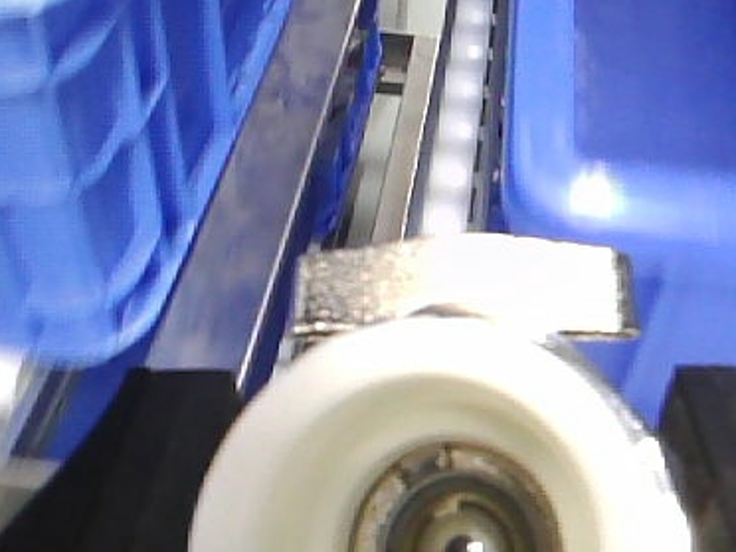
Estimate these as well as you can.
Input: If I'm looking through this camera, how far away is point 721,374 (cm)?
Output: Roughly 10.4 centimeters from the viewpoint.
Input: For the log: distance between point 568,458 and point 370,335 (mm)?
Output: ~22 millimeters
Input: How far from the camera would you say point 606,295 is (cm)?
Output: I'd estimate 10.9 centimeters.
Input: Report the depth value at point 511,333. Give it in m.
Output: Roughly 0.097 meters from the viewpoint.
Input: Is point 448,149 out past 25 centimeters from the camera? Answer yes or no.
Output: yes
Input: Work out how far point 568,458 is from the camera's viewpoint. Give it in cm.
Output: Approximately 9.5 centimeters.
